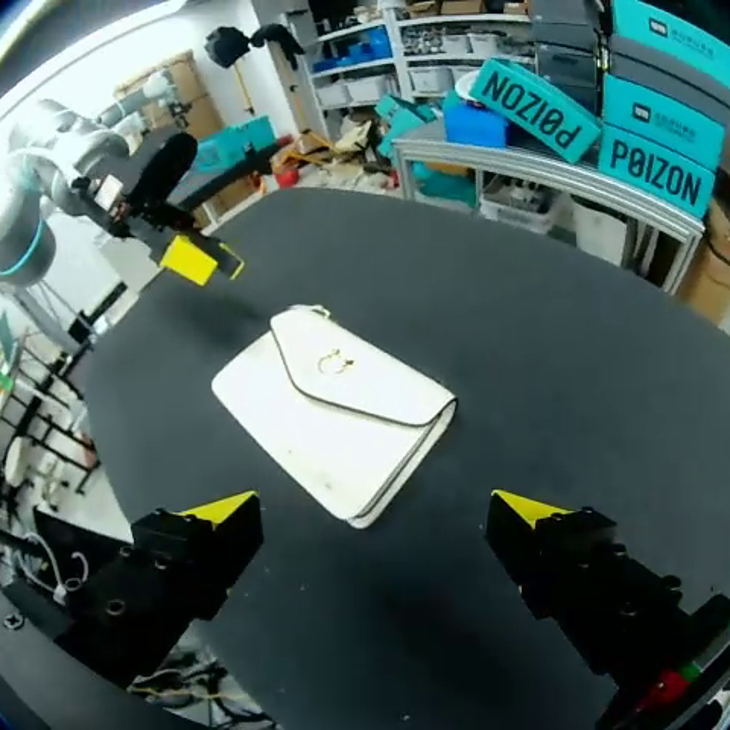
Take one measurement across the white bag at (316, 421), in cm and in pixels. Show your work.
Physical span ~ 13.2 cm
Edges: (281, 466), (375, 346)
Span in pixels = sqrt((375 - 281)**2 + (466 - 346)**2) = 152 px
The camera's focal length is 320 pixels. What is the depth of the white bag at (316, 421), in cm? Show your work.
Depth = focal length * physical span / span in pixels = 320 * 13.2 / 152 = 27.8 cm
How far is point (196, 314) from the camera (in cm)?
48.1
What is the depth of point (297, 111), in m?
2.487
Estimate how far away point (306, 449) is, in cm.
24.5
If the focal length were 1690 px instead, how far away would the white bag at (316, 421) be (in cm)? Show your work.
Depth = focal length * physical span / span in pixels = 1690 * 13.2 / 152 = 146.8 cm
